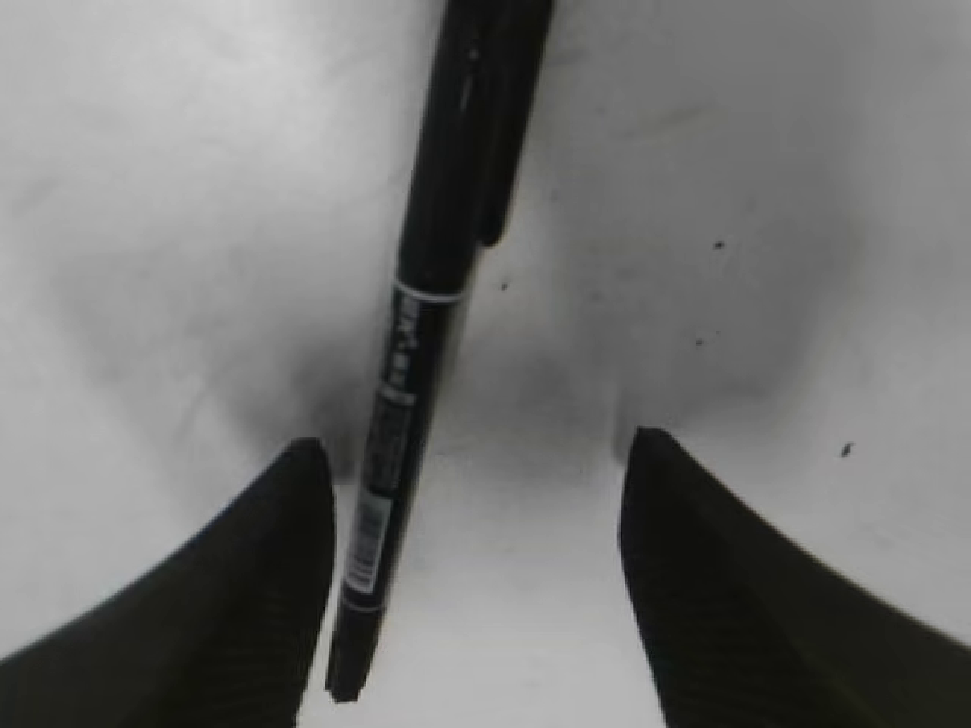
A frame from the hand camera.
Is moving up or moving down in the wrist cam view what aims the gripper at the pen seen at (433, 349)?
up
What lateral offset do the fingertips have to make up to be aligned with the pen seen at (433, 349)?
0.3in left
